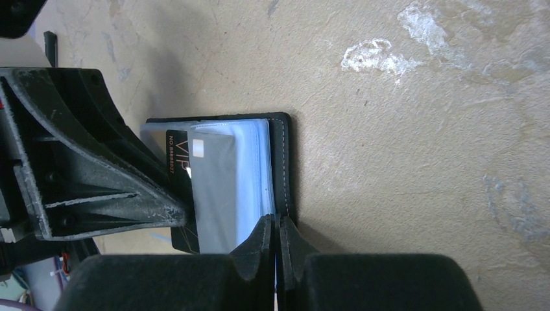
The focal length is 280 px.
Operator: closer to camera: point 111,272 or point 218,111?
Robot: point 111,272
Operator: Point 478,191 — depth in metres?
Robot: 0.099 metres
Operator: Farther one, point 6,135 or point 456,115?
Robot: point 6,135
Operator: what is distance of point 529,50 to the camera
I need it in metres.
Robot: 0.087 metres
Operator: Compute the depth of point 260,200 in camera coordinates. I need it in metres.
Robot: 0.157 metres
